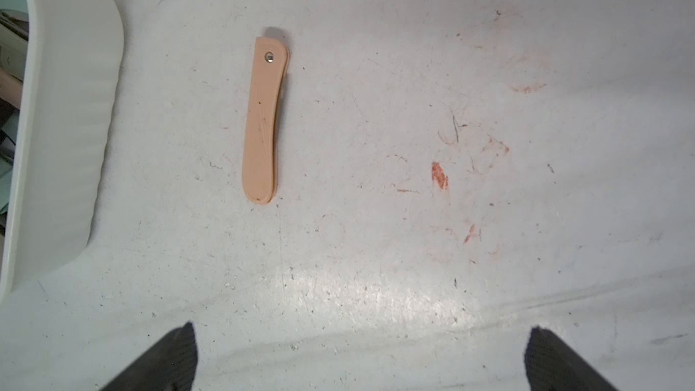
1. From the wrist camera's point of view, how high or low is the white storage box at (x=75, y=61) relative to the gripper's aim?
41 mm up
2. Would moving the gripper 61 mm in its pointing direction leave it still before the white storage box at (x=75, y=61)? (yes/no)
yes
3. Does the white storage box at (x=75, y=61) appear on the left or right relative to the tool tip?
left
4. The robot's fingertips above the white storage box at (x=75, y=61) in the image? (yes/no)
no
